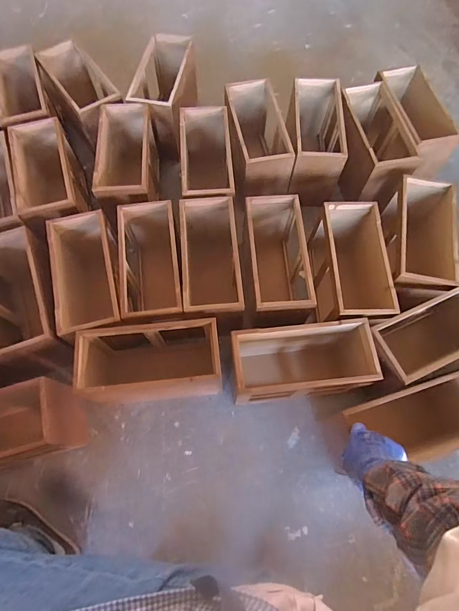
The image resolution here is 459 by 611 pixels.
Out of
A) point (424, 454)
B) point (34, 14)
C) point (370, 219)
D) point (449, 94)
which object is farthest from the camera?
point (34, 14)

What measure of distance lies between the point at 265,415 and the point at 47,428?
465 millimetres

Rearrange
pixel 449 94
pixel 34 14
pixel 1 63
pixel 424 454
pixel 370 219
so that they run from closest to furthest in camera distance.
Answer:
pixel 424 454
pixel 370 219
pixel 1 63
pixel 449 94
pixel 34 14

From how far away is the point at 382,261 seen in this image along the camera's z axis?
31.02 inches

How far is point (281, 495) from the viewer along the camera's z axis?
0.796 m

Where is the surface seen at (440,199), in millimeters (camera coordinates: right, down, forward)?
(508, -255, 852)

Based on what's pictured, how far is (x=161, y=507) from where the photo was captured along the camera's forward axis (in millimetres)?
791

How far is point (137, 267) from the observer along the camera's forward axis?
0.990m

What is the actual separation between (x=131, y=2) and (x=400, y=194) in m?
1.446

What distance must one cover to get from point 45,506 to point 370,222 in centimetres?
102.2

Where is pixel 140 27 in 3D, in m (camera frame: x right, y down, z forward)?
(-0.360, -1.128, 1.432)

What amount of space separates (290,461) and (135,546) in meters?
0.385

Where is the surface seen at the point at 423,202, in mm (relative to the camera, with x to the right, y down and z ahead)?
(476, -253, 868)

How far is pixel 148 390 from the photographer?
2.361 feet

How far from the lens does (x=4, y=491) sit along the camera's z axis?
0.850m

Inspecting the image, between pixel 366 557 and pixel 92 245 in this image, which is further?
pixel 92 245

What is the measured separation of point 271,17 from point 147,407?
1613 millimetres

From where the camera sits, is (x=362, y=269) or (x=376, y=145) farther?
(x=376, y=145)

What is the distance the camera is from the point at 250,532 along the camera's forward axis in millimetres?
773

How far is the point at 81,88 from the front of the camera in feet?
3.676

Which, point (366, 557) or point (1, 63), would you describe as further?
point (1, 63)

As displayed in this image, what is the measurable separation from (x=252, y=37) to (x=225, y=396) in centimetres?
138.3

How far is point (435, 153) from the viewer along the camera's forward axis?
948 millimetres
